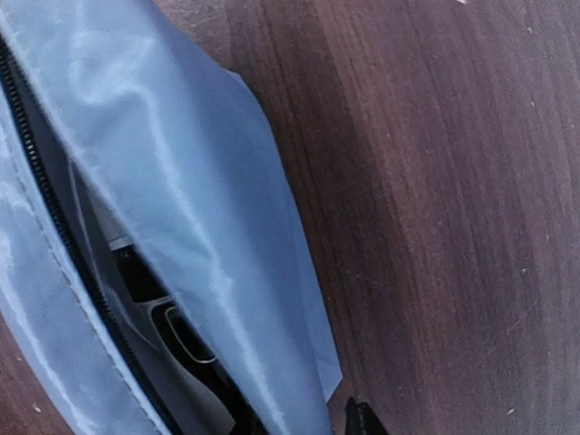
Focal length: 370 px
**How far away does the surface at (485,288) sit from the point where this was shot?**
Close to 18.2 cm.

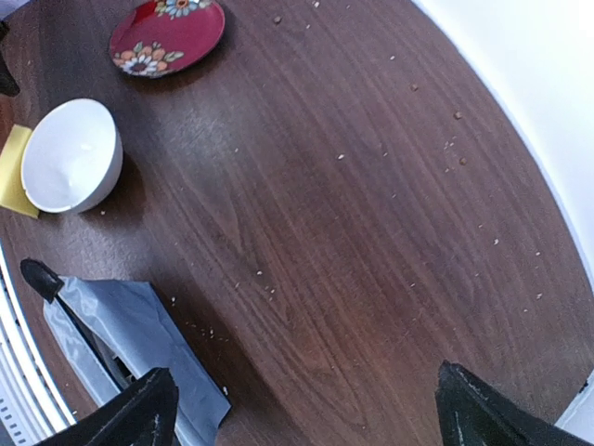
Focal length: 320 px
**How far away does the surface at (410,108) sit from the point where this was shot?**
Close to 36.7 cm.

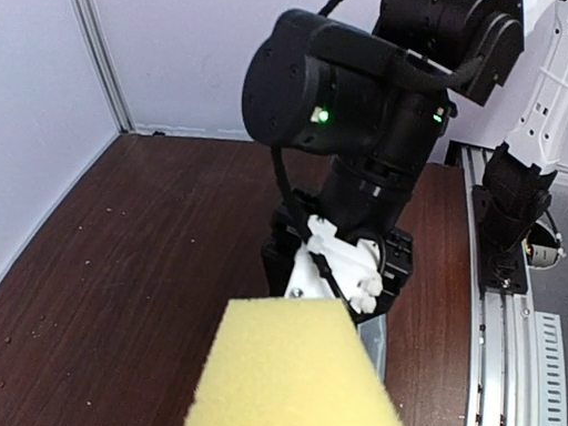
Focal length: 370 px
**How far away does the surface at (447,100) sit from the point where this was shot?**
Close to 21.3 cm.

